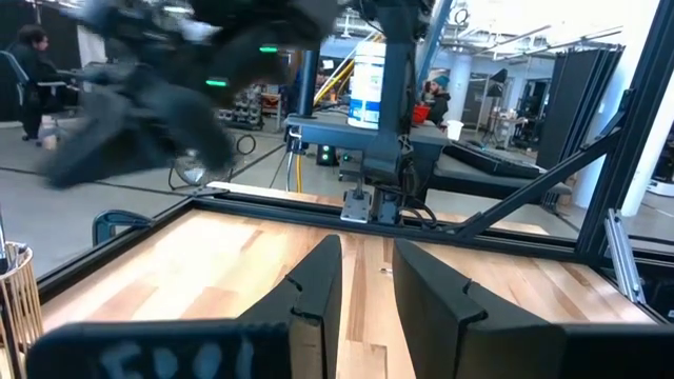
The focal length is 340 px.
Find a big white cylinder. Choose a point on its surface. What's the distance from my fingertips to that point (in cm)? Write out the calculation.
Where the fingertips would meet: at (371, 252), depth: about 11.0 cm
Big white cylinder: at (371, 51), depth: about 84.5 cm
Ahead = object depth - fingertip depth = 84.5 - 11.0 = 73.5 cm
Right of the fingertips: about 6.7 cm
Down from the fingertips: about -37.1 cm
Total distance = sqrt(ahead^2 + right^2 + down^2) = sqrt(73.5^2 + 6.7^2 + (-37.1)^2) = 82.6 cm
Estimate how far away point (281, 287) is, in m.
0.070
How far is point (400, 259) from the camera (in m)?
0.092
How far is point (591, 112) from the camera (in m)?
3.251
